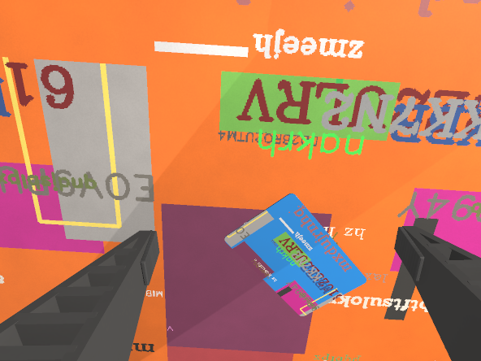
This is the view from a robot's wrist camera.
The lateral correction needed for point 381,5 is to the right.
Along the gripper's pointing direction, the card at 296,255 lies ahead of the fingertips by 3.5 inches.
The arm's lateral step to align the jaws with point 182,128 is 1.7 inches to the left.
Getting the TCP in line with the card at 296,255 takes 0.9 inches to the right and 3.1 inches down.
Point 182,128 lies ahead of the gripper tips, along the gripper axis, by 3.6 inches.
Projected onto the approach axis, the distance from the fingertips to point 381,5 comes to 3.5 inches.
